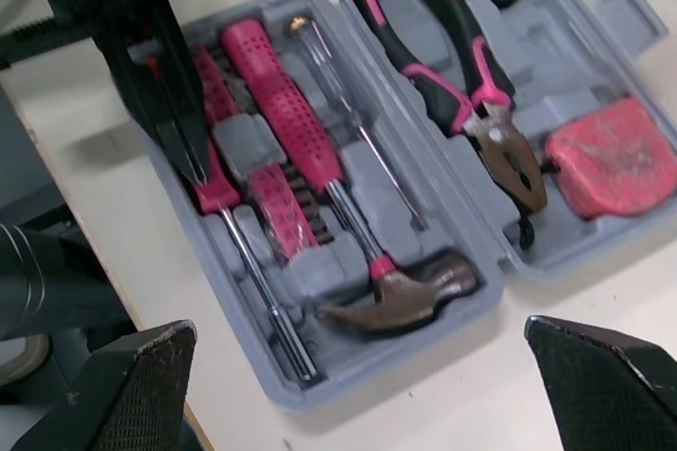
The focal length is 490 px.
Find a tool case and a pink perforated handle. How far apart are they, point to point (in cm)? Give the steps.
Tool case: at (565, 51), depth ≈ 27.0 cm
Pink perforated handle: at (291, 120), depth ≈ 24.0 cm
Offset in the image plane ≈ 15.9 cm
Depth offset = 27.0 - 24.0 = 3.0 cm
Total distance = √(offset in the image plane² + depth offset²) = √(15.9² + 3.0²) = 16.2 cm
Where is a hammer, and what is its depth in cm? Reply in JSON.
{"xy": [408, 302], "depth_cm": 22.1}
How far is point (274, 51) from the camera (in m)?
0.255
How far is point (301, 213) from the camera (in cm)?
23.0
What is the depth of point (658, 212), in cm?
23.7
